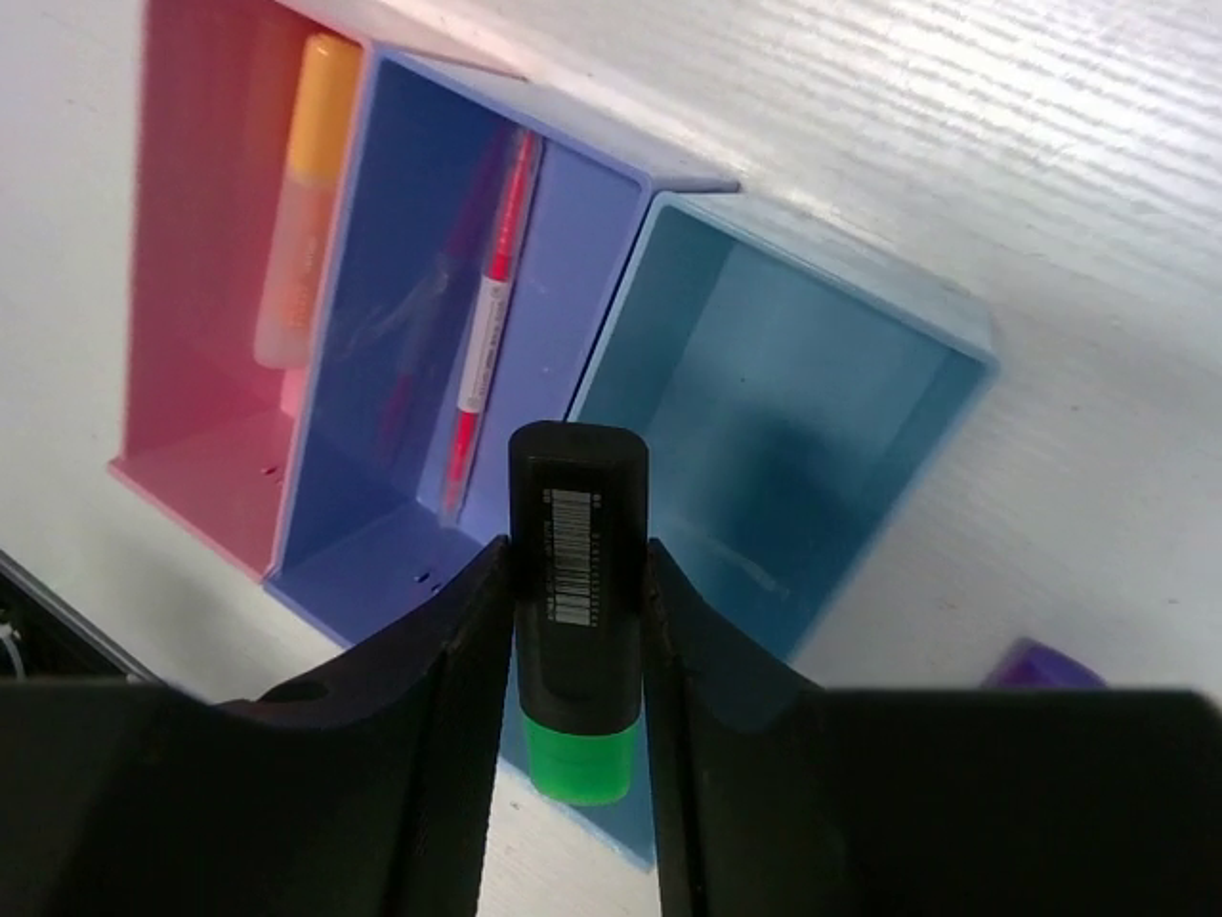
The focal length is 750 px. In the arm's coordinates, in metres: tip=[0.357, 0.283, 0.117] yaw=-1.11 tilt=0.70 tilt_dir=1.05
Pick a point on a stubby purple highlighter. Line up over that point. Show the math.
Stubby purple highlighter: at (1041, 665)
Going straight down, the gripper lands at: (579, 553)
Error right in the picture ~ 0.097 m
Error up in the picture ~ -0.055 m
Picture right, in the arm's axes = (cos(yaw), sin(yaw)) = (cos(-1.11), sin(-1.11)) = (0.445, -0.896)
Picture up, in the arm's axes = (-sin(yaw), cos(yaw)) = (0.896, 0.445)
Move = error right * picture right + error up * picture up = 0.097 * (0.445, -0.896) + (-0.055) * (0.896, 0.445) = (-0.006, -0.111) m
New position = tip + move = (0.357, 0.283) + (-0.006, -0.111) = (0.351, 0.172) m
Length of the move = sqrt((-0.006)**2 + (-0.111)**2) = 0.111 m
Lined up to begin with (within 0.02 m)? 0.111 >= 0.02, so no
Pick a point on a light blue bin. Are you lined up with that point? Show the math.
Light blue bin: at (802, 438)
Going straight down, the gripper lands at: (579, 553)
Error right in the picture ~ 0.023 m
Error up in the picture ~ 0.002 m
Picture right, in the arm's axes = (cos(yaw), sin(yaw)) = (cos(-1.11), sin(-1.11)) = (0.445, -0.896)
Picture up, in the arm's axes = (-sin(yaw), cos(yaw)) = (0.896, 0.445)
Move = error right * picture right + error up * picture up = 0.023 * (0.445, -0.896) + 0.002 * (0.896, 0.445) = (0.012, -0.020) m
New position = tip + move = (0.357, 0.283) + (0.012, -0.020) = (0.369, 0.263) m
Length of the move = sqrt(0.012**2 + (-0.020)**2) = 0.023 m
Lined up (within 0.02 m)? 0.023 >= 0.02, so no
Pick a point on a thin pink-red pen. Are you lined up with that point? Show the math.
Thin pink-red pen: at (487, 306)
Going straight down, the gripper lands at: (579, 553)
Error right in the picture ~ -0.081 m
Error up in the picture ~ 0.036 m
Picture right, in the arm's axes = (cos(yaw), sin(yaw)) = (cos(-1.11), sin(-1.11)) = (0.445, -0.896)
Picture up, in the arm's axes = (-sin(yaw), cos(yaw)) = (0.896, 0.445)
Move = error right * picture right + error up * picture up = -0.081 * (0.445, -0.896) + 0.036 * (0.896, 0.445) = (-0.004, 0.089) m
New position = tip + move = (0.357, 0.283) + (-0.004, 0.089) = (0.353, 0.372) m
Length of the move = sqrt((-0.004)**2 + 0.089**2) = 0.089 m
Lined up (within 0.02 m)? 0.089 >= 0.02, so no
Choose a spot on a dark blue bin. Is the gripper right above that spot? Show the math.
Dark blue bin: at (382, 438)
Going straight down, the gripper lands at: (579, 553)
Error right in the picture ~ -0.110 m
Error up in the picture ~ -0.007 m, after correcting for the viewing angle (in raw pixels, the point is above the landing spot)
Picture right, in the arm's axes = (cos(yaw), sin(yaw)) = (cos(-1.11), sin(-1.11)) = (0.445, -0.896)
Picture up, in the arm's axes = (-sin(yaw), cos(yaw)) = (0.896, 0.445)
Move = error right * picture right + error up * picture up = -0.110 * (0.445, -0.896) + (-0.007) * (0.896, 0.445) = (-0.055, 0.095) m
New position = tip + move = (0.357, 0.283) + (-0.055, 0.095) = (0.302, 0.378) m
Length of the move = sqrt((-0.055)**2 + 0.095**2) = 0.110 m
Lined up (within 0.02 m)? 0.110 >= 0.02, so no
